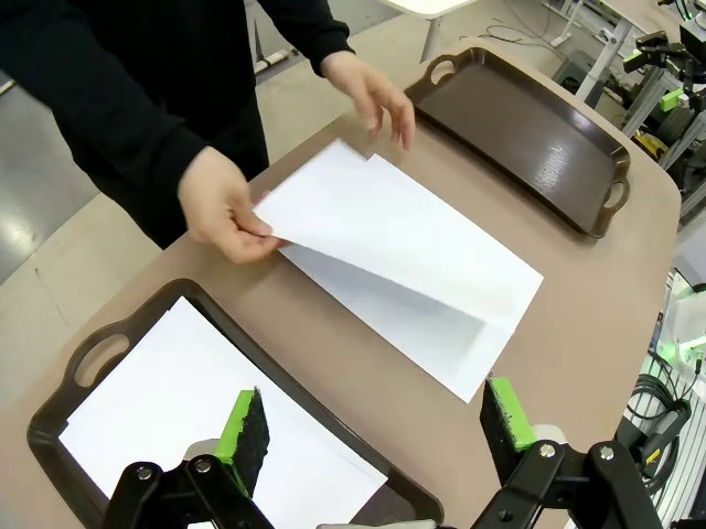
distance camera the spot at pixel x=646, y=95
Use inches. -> About 54.9 inches.
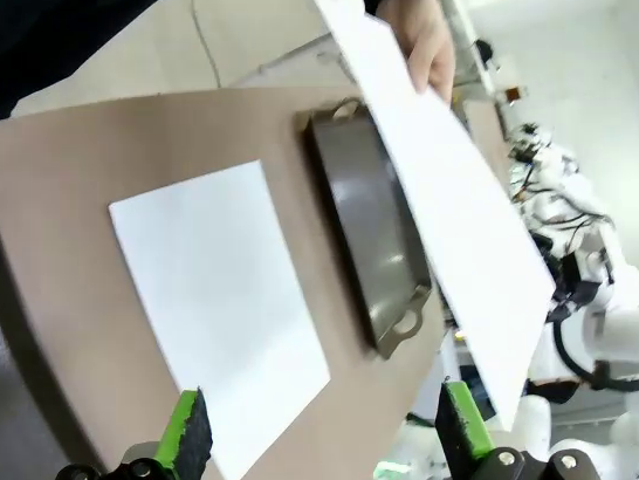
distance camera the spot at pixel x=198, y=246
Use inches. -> About 15.8 inches.
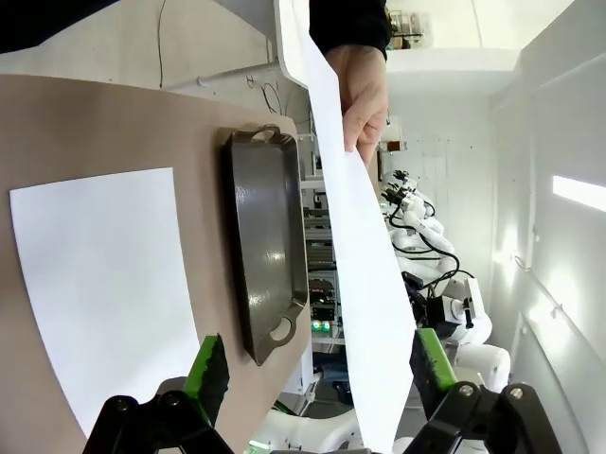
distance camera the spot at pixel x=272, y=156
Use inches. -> About 25.7 inches.
